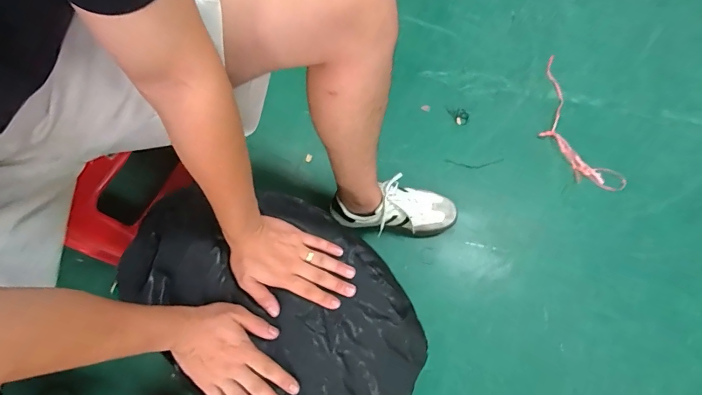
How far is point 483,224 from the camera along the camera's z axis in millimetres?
828

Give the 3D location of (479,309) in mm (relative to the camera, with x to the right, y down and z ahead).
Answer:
(274, 239, 800)

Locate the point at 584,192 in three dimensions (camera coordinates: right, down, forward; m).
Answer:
(0.541, -0.011, 0.868)

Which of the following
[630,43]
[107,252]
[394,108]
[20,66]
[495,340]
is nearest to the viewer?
[20,66]

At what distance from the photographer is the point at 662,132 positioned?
36.03 inches

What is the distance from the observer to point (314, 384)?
50.5cm

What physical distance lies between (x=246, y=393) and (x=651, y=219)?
35.97 inches

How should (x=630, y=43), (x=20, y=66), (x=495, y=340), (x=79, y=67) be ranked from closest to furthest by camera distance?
1. (x=20, y=66)
2. (x=79, y=67)
3. (x=495, y=340)
4. (x=630, y=43)

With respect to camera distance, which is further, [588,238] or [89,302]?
[588,238]

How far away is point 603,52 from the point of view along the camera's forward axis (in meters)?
0.99

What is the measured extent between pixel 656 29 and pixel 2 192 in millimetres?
1416

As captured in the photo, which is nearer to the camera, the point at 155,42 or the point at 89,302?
the point at 155,42

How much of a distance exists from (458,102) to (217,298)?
70.9 centimetres

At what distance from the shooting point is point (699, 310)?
77.9 centimetres

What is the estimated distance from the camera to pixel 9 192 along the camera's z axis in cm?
41.4

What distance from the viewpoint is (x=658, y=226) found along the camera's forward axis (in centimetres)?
84.3

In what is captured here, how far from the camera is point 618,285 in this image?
805 mm

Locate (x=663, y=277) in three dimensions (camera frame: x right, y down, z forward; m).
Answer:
(0.668, 0.172, 0.804)

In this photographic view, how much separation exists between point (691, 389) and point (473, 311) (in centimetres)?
43.4

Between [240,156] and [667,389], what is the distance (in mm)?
915

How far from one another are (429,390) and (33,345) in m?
0.65

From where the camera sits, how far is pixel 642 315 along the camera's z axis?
786 millimetres

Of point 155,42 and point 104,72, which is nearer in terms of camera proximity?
point 155,42
